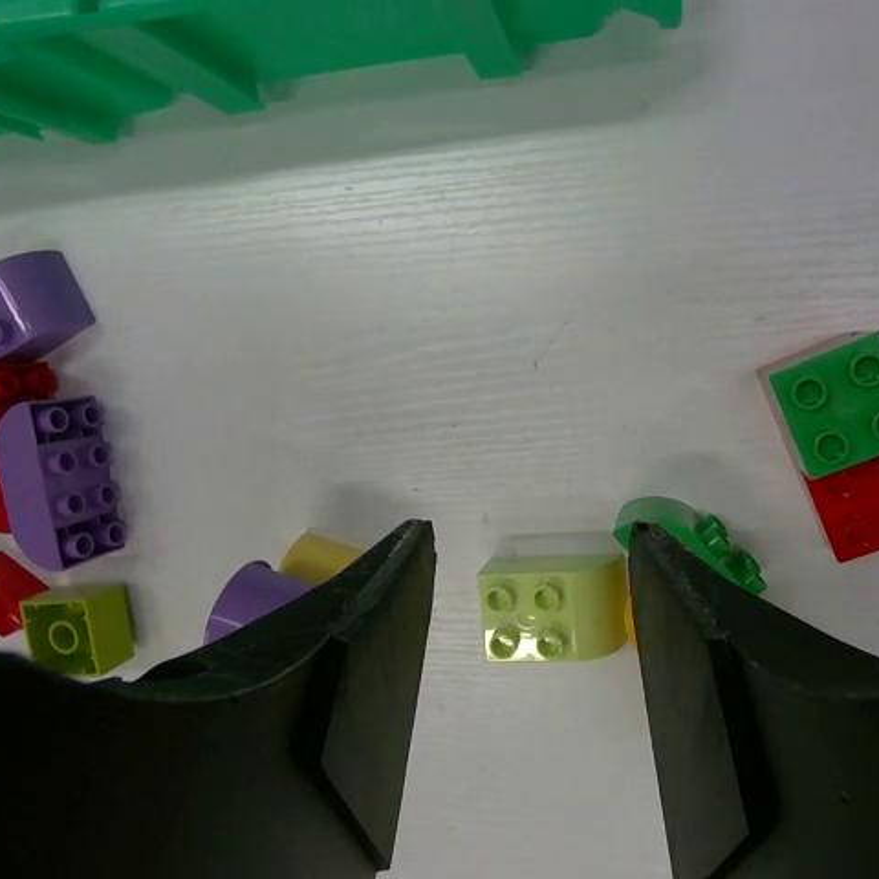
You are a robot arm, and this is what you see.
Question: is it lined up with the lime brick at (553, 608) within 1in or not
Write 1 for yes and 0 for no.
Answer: 0

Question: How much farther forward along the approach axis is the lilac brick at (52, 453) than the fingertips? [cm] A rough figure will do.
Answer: About 8cm along the axis.

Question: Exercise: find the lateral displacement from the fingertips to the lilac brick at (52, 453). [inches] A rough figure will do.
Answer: 7in left to line up with the lilac brick at (52, 453).

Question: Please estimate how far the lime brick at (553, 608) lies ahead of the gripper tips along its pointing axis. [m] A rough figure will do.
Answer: About 0.03m, forward only.

